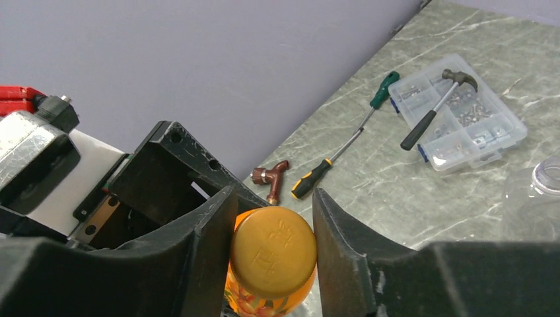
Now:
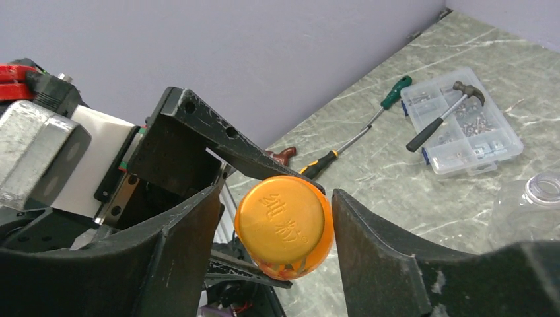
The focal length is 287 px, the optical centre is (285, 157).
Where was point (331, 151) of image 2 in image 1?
[324, 160]
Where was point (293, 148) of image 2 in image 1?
[285, 162]
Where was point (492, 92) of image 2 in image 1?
[485, 76]
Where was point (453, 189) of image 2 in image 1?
[458, 185]
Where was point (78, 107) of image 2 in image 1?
moved
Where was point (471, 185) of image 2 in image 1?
[476, 179]
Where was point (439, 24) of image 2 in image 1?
[420, 14]
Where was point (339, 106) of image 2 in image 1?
[328, 112]
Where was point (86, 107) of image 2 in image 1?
moved
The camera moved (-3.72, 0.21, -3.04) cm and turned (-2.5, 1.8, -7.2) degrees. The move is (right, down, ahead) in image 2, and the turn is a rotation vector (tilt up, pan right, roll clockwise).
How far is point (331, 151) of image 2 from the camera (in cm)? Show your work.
Match in image 1: (324, 160)
Lens distortion: small
Corrected for the turn = (324, 160) rotated by (2.5, -1.8, 7.2) degrees = (315, 152)
Shift in x = 315 − 331 = -16 px
Pixels from centre = 315 − 285 = 30 px
Depth = (focal length × move right − pixels from centre × move ahead) / shift = (287 × (-3.72) − 30 × (-3.04)) / (-16) = (-1067.64 − (-91.2)) / (-16) = -976.44 / (-16) = 61.0 cm
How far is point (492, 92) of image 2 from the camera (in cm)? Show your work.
Match in image 1: (485, 76)
Lens distortion: small
Corrected for the turn = (485, 76) rotated by (2.5, -1.8, 7.2) degrees = (483, 89)
Shift in x = 483 − 492 = -9 px, too small to triangulate
Depth by eye ≈ 55.5 cm
